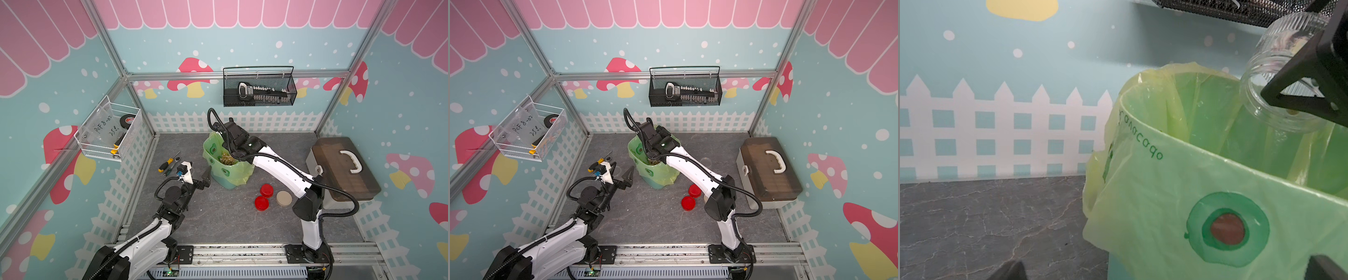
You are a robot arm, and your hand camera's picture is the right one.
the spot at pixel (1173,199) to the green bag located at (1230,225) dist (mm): 32
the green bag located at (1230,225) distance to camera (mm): 133
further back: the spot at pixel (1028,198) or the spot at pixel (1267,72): spot at pixel (1028,198)
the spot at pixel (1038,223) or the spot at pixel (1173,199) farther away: spot at pixel (1038,223)
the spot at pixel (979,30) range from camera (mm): 471
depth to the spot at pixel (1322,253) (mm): 117
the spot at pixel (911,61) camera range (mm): 468
